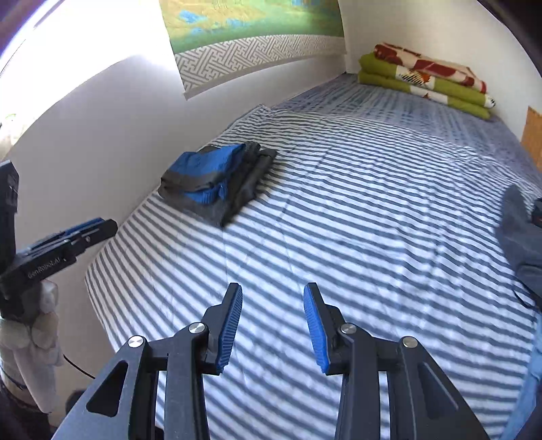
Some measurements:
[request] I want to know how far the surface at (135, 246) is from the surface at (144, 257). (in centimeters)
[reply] About 5.8cm.
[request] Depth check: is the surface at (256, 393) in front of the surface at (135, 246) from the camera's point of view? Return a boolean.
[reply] True
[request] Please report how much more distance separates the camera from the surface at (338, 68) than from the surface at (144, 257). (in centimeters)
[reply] About 78.6cm.
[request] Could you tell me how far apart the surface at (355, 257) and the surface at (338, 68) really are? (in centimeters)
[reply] About 164.4cm.
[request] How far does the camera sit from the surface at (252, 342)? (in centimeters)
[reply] About 25.2cm.
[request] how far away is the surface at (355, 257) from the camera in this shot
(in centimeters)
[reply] About 29.9cm.
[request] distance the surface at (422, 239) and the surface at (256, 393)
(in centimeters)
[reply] About 33.7cm.
